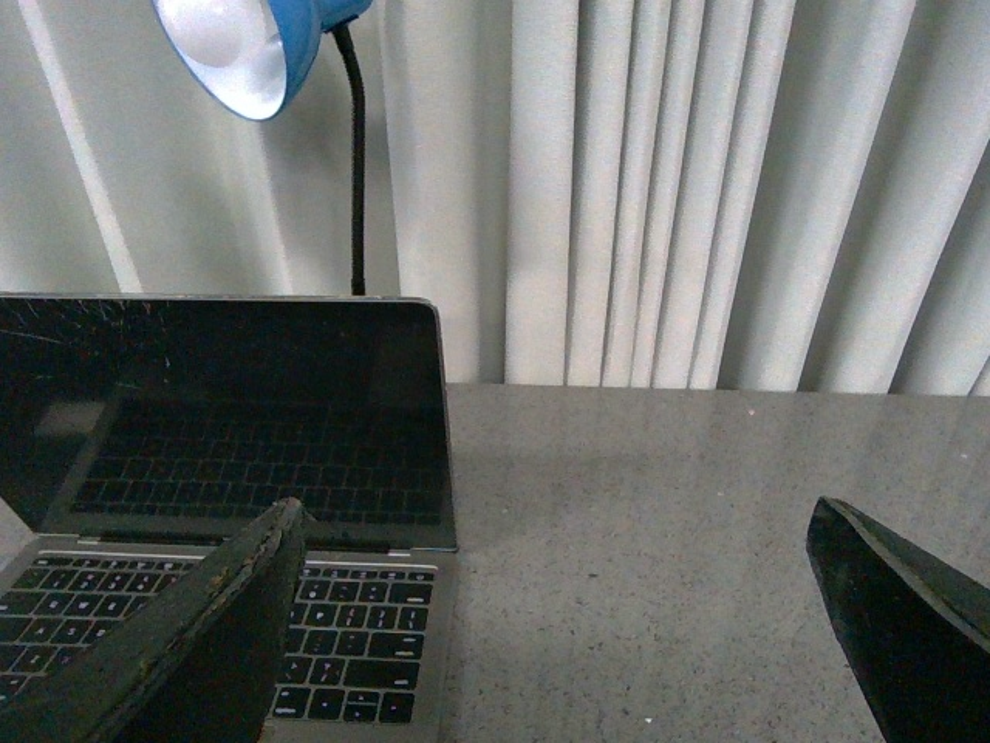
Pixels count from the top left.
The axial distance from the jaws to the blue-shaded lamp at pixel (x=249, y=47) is 325 mm.
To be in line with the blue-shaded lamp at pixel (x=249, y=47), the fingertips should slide 151 mm left.
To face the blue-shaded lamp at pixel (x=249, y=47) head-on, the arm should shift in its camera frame up.
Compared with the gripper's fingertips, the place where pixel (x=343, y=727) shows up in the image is lower.
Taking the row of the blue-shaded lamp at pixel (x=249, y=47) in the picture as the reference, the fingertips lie below it.
